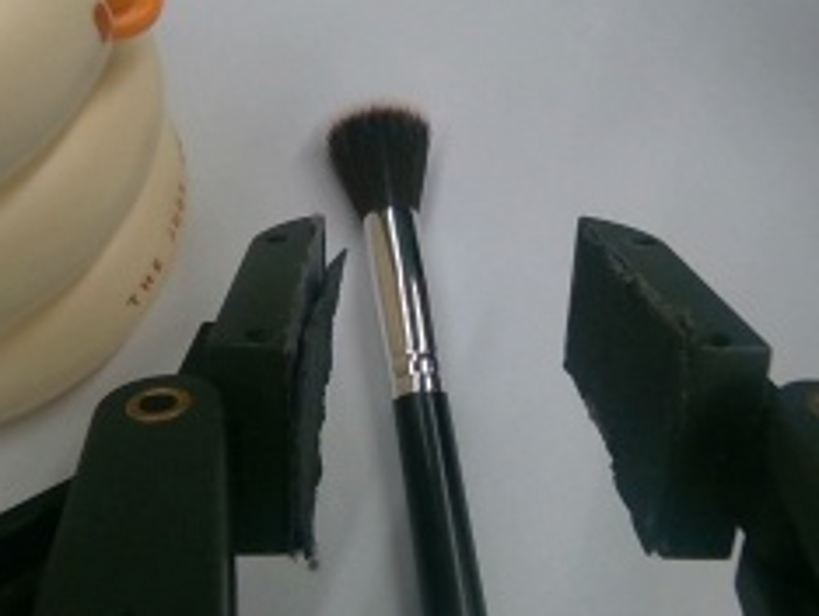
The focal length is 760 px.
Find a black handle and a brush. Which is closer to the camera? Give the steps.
Black handle: pixel (449, 582), depth ≈ 14.3 cm
Brush: pixel (383, 134), depth ≈ 18.9 cm
Compare the depths: 14.3 < 18.9
Closer to the camera: black handle
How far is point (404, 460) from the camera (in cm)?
15.6
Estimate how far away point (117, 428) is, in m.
0.07
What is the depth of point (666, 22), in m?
0.24
